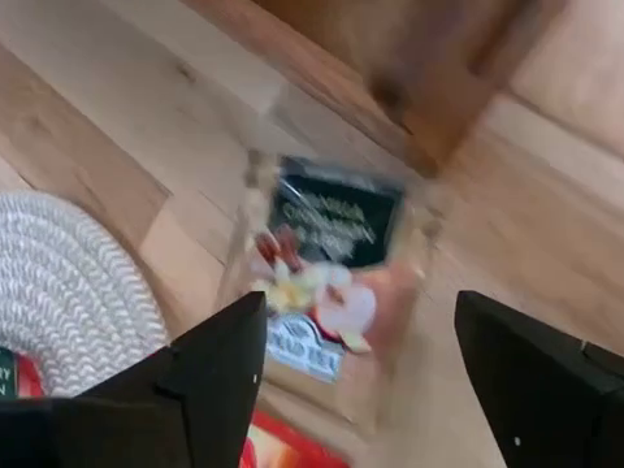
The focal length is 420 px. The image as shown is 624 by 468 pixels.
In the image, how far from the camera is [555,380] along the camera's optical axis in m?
0.07

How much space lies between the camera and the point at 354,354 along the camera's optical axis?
5.18 inches

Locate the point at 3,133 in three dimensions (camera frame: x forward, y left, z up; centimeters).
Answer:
(21.1, 15.2, 5.0)

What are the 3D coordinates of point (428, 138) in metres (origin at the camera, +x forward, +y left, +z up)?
(0.124, -0.035, 0.028)

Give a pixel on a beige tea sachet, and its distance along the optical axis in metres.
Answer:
(324,293), 0.135 metres

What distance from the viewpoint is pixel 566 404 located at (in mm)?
64

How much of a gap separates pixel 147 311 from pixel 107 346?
2.6 cm

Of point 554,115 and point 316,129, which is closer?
point 554,115

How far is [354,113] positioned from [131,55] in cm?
10.4

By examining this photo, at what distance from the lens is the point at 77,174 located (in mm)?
189

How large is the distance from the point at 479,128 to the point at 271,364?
10.0 cm

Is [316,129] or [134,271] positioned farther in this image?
[134,271]

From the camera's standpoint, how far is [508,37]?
114 millimetres

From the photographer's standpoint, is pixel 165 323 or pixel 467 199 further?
pixel 165 323

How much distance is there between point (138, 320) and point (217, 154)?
7.1cm

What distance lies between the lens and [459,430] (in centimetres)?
12.1

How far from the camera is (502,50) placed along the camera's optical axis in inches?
4.53

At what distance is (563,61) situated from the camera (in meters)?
0.11
